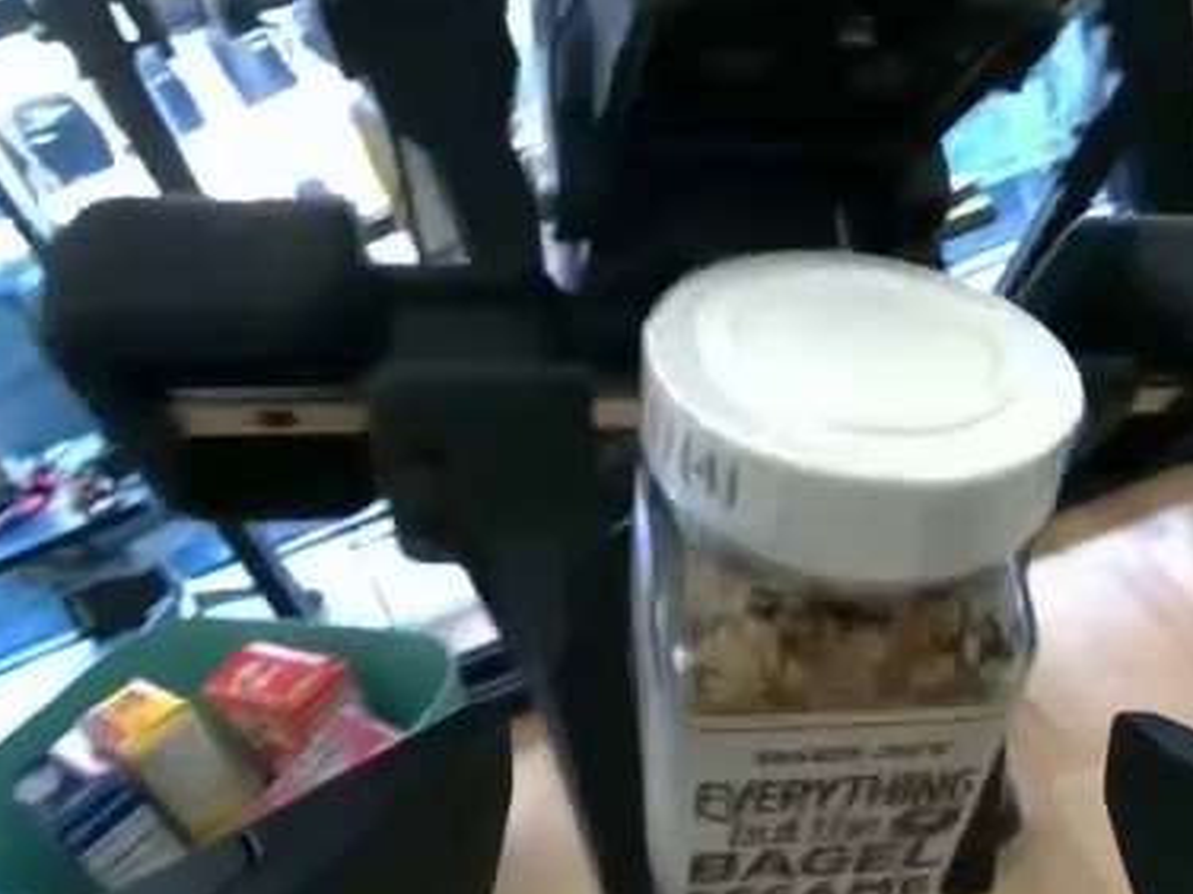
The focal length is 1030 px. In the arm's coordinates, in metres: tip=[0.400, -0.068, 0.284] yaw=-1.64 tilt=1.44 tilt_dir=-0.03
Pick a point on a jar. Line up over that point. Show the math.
Jar: pixel (844, 628)
Spot straight below the gripper: (804, 752)
Error right in the image ≈ 0.008 m
Error up in the image ≈ 0.003 m
Image right, in the arm's axes = (cos(yaw), sin(yaw)) = (cos(-1.64), sin(-1.64)) = (-0.069, -0.998)
Image up, in the arm's axes = (-sin(yaw), cos(yaw)) = (0.998, -0.069)
Move = error right × image right + error up × image up = 0.008 × (-0.069, -0.998) + 0.003 × (0.998, -0.069) = (0.002, -0.008) m
Goal = tip + move = (0.400, -0.068) + (0.002, -0.008) = (0.402, -0.076) m
Length of the move = √(0.002² + (-0.008)²) = 0.008 m
Lined up to begin with (within 0.02 m)? 0.008 < 0.02, so yes
